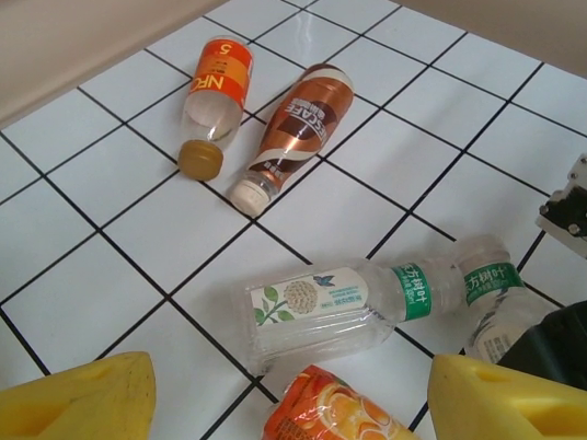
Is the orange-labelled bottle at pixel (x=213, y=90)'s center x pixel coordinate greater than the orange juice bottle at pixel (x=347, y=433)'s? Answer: no
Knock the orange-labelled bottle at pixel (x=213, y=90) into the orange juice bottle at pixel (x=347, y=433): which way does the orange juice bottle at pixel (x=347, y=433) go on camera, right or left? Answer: right
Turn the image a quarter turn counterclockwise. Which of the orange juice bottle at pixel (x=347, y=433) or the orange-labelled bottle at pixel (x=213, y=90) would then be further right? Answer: the orange juice bottle
